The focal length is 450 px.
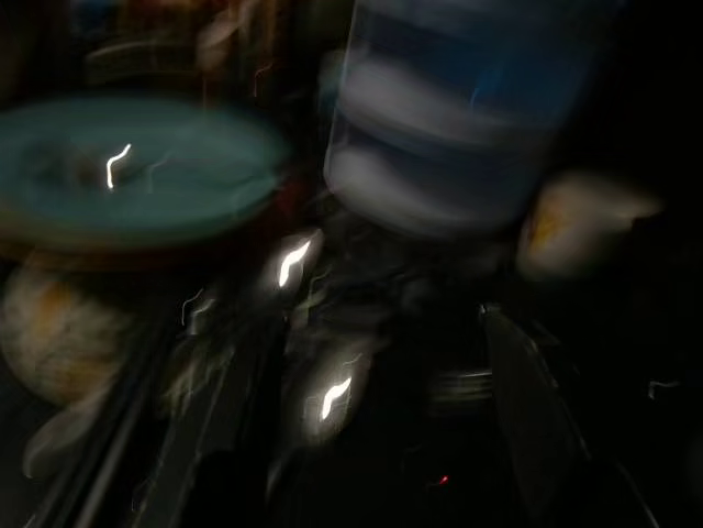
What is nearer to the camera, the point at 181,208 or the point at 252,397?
the point at 252,397

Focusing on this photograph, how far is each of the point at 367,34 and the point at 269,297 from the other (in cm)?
28.8

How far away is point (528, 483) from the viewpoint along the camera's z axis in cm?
7.9

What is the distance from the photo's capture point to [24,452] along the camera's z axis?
185mm

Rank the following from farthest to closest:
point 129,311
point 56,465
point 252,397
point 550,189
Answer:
point 550,189, point 129,311, point 56,465, point 252,397

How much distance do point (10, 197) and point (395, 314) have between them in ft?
0.790

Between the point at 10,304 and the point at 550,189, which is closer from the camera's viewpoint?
the point at 10,304

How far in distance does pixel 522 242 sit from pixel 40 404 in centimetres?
38.3

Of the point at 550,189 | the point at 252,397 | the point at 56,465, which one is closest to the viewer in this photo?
the point at 252,397

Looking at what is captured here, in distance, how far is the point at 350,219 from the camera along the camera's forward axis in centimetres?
40.1

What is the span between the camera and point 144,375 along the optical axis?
8.53 inches

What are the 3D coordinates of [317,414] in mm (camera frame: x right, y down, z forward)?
(-16, 81, 223)

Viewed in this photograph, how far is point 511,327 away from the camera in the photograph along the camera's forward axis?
9.8 cm

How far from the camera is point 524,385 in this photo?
0.086 m

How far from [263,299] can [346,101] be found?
27.1 centimetres

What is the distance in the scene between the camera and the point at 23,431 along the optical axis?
194 millimetres

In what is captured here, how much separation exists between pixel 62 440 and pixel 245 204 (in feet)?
0.531

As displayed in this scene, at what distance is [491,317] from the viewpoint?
110mm

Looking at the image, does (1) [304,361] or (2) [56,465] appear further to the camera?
(1) [304,361]

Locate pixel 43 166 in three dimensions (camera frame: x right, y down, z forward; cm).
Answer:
(-20.0, -5.6, 28.8)

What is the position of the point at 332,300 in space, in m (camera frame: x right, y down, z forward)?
(-0.012, 0.031, 0.294)

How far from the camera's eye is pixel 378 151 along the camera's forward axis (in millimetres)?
458

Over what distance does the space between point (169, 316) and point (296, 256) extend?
90 millimetres
